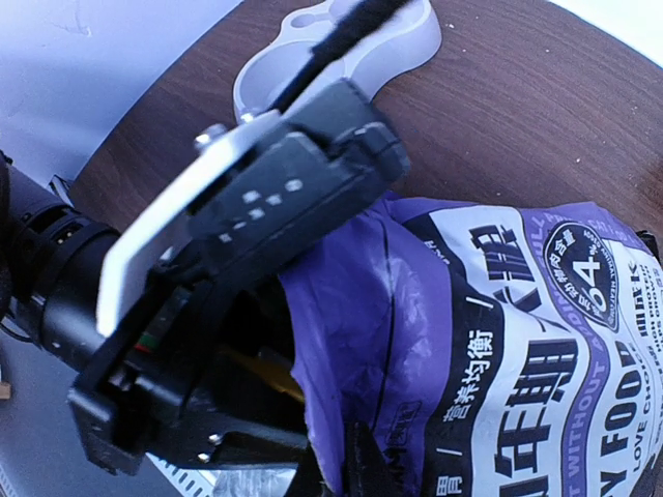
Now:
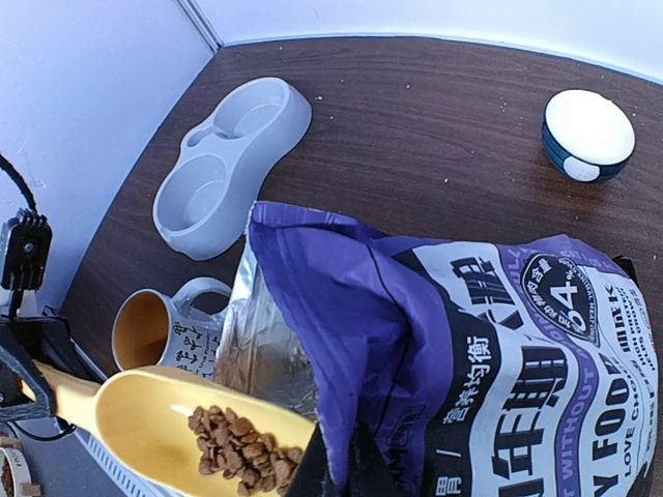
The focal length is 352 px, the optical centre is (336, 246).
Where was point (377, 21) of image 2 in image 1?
out of view
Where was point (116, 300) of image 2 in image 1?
[152, 183]
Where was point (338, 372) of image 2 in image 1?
on the gripper
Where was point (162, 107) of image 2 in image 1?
out of view
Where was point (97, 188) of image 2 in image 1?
[152, 52]
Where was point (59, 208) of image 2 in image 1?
[101, 64]
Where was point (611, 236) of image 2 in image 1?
out of view
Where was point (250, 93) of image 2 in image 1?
out of view
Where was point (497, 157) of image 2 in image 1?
[625, 158]
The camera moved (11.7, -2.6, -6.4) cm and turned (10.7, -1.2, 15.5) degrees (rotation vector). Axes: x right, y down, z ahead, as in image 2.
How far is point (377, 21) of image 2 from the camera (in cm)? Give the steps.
Same point in image 1: out of view, so can't triangulate
Estimated depth ≈ 54.9 cm
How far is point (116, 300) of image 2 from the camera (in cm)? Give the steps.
Same point in image 1: (152, 183)
Lens distortion: too large to triangulate
Estimated depth ≈ 48.3 cm
